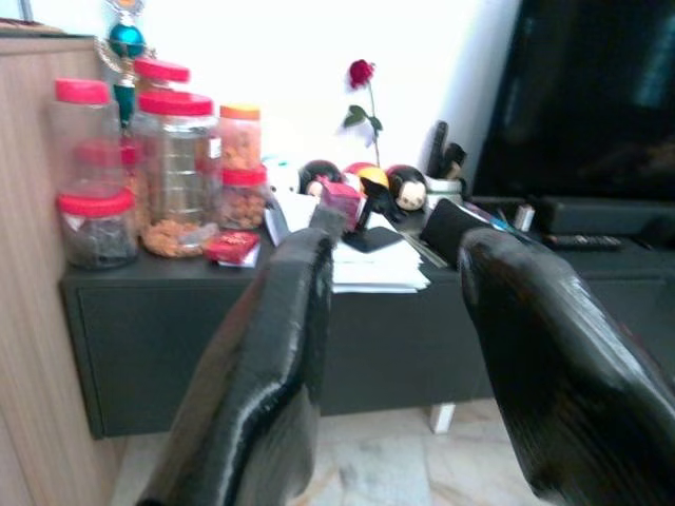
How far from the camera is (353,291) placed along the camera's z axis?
0.683m

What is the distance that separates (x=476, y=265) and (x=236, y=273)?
0.631 metres

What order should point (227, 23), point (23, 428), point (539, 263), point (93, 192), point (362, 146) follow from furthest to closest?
point (362, 146), point (227, 23), point (93, 192), point (23, 428), point (539, 263)

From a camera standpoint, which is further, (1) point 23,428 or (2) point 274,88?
(2) point 274,88

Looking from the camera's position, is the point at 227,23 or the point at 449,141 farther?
the point at 449,141

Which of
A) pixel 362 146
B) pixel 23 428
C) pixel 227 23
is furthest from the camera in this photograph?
pixel 362 146

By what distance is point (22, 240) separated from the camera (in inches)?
19.66

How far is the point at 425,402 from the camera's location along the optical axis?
869mm

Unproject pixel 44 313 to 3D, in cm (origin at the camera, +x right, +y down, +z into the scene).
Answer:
(-38.3, 8.8, 55.6)

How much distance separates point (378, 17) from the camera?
2.968 feet

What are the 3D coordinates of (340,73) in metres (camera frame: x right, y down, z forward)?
(0.006, -0.383, 0.944)

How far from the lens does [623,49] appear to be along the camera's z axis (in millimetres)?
866

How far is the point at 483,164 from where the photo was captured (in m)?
0.956

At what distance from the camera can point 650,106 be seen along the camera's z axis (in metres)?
0.924

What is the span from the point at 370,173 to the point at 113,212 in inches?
21.39

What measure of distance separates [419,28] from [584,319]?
1.008 meters

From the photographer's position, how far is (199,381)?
2.18 inches

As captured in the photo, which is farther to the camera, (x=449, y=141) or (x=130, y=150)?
(x=449, y=141)

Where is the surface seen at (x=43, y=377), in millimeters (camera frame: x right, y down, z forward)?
(-379, 170, 547)

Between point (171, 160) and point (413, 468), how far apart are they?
0.844 m

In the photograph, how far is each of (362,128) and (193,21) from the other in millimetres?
416

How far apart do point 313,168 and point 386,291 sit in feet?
1.242

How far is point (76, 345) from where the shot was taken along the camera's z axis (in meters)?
0.638
